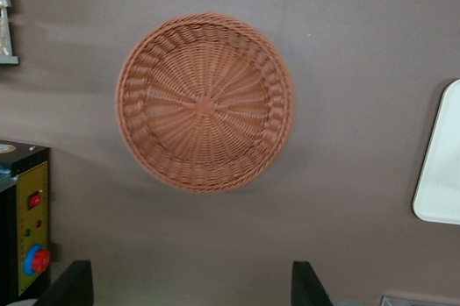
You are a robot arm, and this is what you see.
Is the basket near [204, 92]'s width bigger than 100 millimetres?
yep
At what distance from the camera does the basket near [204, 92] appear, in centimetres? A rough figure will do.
59 centimetres
